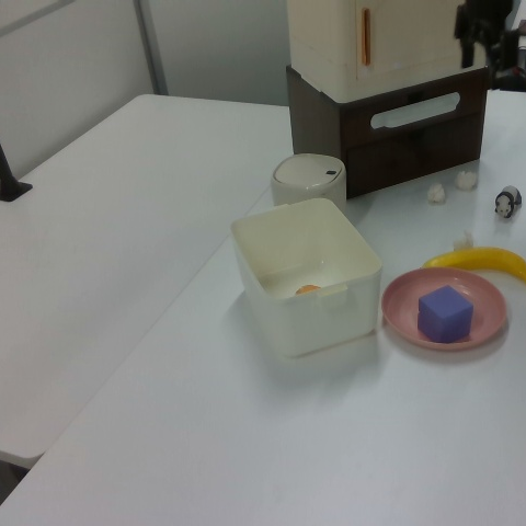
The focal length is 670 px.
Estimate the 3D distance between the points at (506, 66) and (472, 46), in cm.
11.8
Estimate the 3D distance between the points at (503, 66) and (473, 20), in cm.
10.1
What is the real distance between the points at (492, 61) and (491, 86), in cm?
4.2
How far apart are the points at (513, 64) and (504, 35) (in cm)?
5.1
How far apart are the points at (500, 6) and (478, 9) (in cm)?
3.3
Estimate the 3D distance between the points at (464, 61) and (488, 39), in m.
0.099
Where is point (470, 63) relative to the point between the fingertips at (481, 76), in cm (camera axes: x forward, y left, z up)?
2.8, 1.2, 3.1
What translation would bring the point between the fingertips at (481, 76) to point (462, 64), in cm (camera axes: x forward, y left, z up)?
2.4, 2.7, 2.8
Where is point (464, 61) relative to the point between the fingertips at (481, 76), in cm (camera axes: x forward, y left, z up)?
2.2, 2.5, 3.1
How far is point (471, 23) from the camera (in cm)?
108.2
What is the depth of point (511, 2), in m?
1.031
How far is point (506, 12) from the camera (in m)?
1.035
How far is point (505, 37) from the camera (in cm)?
102.4
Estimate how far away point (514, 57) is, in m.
1.049
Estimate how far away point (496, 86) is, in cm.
109.3
